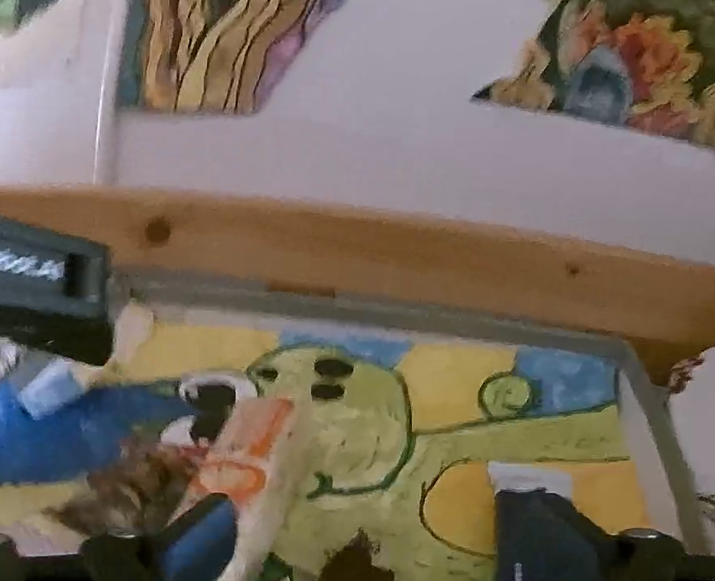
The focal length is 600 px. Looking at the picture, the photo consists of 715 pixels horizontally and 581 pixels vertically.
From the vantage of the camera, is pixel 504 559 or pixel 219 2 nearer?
pixel 504 559

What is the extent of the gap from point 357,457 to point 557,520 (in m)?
0.111

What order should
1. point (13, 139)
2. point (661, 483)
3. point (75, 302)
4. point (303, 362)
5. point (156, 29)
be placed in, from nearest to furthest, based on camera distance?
point (75, 302) < point (661, 483) < point (303, 362) < point (156, 29) < point (13, 139)

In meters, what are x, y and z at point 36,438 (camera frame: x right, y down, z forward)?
(-0.174, 0.075, 0.289)

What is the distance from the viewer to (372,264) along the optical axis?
39.2 cm

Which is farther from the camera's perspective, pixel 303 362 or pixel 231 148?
pixel 231 148

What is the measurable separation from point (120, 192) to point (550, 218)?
1.034ft

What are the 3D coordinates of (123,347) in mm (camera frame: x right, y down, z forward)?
(-155, 35, 381)

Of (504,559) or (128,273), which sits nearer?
(504,559)

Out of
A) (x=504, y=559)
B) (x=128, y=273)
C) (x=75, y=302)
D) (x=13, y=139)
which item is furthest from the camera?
(x=13, y=139)

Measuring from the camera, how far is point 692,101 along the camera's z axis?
0.394 m

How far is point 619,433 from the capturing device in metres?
0.322

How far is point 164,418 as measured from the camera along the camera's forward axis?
0.327 m

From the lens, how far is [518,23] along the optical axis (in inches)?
16.08

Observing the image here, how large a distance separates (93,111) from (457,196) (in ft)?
1.024

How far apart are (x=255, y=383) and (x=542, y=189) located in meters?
0.245

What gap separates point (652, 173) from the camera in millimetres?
409

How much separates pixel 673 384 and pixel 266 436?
224 millimetres

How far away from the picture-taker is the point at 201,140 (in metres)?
0.464

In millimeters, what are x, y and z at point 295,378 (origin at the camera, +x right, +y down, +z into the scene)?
(-38, 53, 366)

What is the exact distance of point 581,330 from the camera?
1.222ft

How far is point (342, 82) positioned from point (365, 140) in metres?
0.048

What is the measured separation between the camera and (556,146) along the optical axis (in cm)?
42.0
